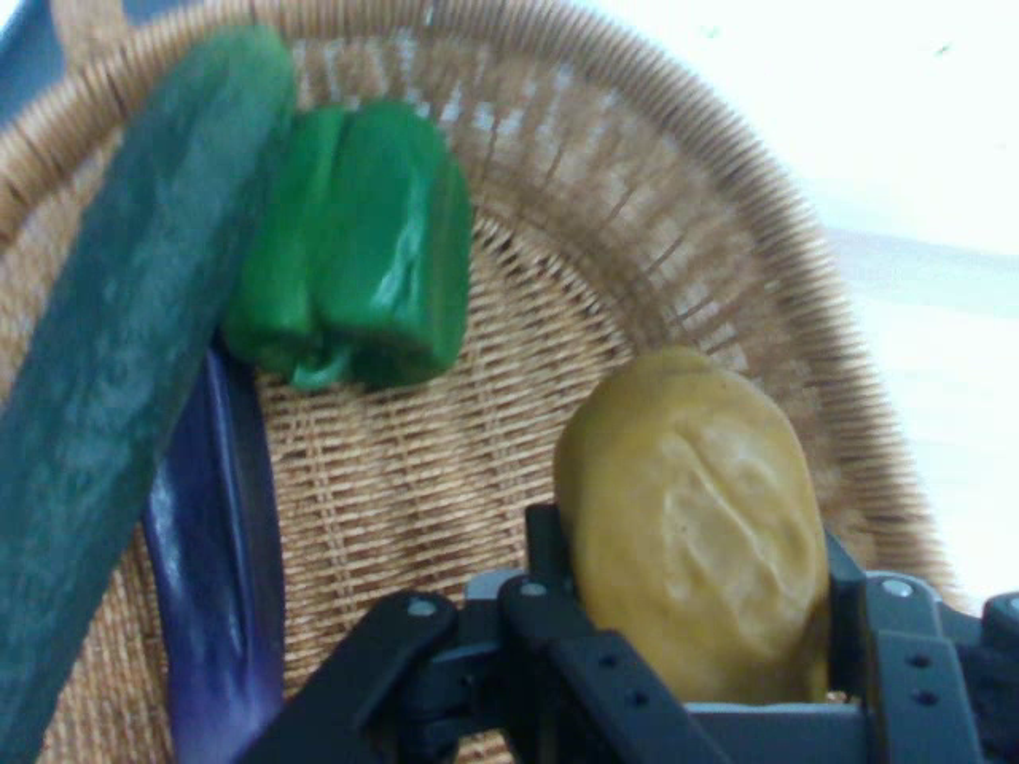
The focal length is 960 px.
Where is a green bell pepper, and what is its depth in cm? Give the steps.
Position in the image: (352, 241)
Opposite edges: (342, 385), (359, 108)
Size in pixels = sqrt((359 - 342)**2 + (385 - 108)**2) = 278 px
True size ~ 8.6 cm
Distance from the camera = focal length * true size / size in pixels = 960 * 8.6 / 278 = 29.7 cm
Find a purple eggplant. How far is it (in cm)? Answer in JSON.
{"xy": [217, 589], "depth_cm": 28.4}
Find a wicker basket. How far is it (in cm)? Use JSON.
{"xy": [701, 241], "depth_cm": 29.6}
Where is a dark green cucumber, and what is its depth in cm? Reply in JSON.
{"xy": [120, 368], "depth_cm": 23.5}
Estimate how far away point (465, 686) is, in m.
0.13
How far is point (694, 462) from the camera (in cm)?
14.9
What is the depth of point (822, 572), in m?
0.15
